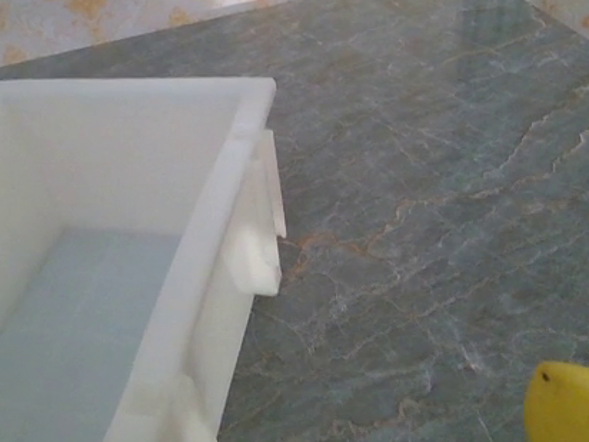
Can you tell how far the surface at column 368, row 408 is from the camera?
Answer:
Somewhere near 19.1 cm.
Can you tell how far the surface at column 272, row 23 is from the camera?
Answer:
Somewhere near 41.4 cm.
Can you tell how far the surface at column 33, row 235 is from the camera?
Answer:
Somewhere near 23.7 cm.
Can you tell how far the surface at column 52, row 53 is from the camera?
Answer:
Somewhere near 44.8 cm.
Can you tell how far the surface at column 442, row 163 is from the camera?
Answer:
Somewhere near 27.7 cm.
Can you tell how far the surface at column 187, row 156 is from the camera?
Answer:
Somewhere near 21.2 cm.
